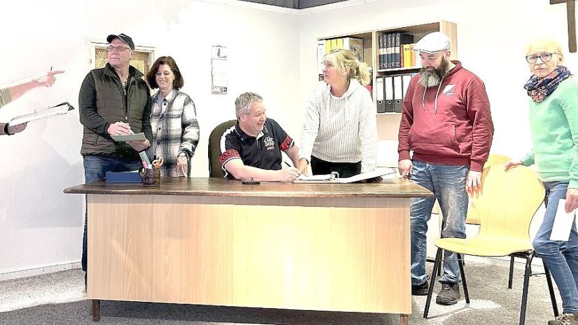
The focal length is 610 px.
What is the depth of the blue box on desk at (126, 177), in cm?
366.8
